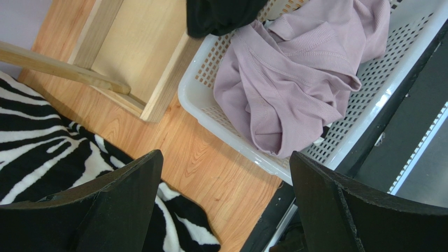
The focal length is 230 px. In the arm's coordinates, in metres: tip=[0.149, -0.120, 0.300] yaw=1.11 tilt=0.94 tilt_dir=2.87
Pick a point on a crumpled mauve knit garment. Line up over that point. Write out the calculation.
Crumpled mauve knit garment: at (294, 84)
Where the gripper would land: (258, 147)
Offset right in the picture ≈ 0.049 m
Offset up in the picture ≈ 0.087 m
Picture right, in the arm's axes = (cos(yaw), sin(yaw)) = (cos(1.11), sin(1.11)) = (0.445, 0.896)
Picture up, in the arm's axes = (-sin(yaw), cos(yaw)) = (-0.896, 0.445)
Move = offset right × picture right + offset up × picture up = 0.049 × (0.445, 0.896) + 0.087 × (-0.896, 0.445) = (-0.056, 0.083) m
New position = tip + move = (0.149, -0.120) + (-0.056, 0.083) = (0.093, -0.037) m
Length of the move = √((-0.056)² + 0.083²) = 0.100 m
Lined up already (within 0.02 m)? 0.100 ≥ 0.02, so no
